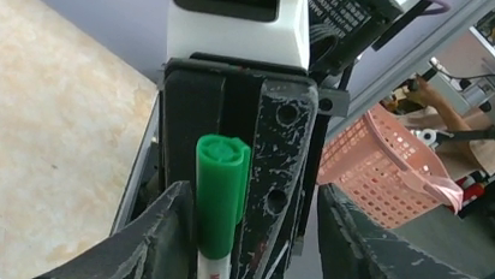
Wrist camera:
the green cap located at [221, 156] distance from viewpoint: 11.3 cm
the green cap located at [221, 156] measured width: 1.3 cm
